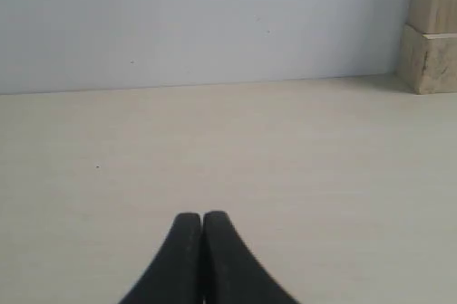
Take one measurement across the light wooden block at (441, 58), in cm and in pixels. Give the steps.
Real span ≈ 8.2 cm
Endpoints: (437, 92), (444, 34)
Span in the image = √((444 − 437)² + (92 − 34)²) = 58 px
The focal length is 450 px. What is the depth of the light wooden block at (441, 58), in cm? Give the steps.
Depth = focal length × real span / span in the image = 450 × 8.2 / 58 = 63.6 cm
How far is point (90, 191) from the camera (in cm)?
46.9
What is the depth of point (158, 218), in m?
0.426
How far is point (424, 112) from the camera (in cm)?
58.7
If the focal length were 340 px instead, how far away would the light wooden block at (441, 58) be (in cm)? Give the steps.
Depth = focal length × real span / span in the image = 340 × 8.2 / 58 = 48.1 cm
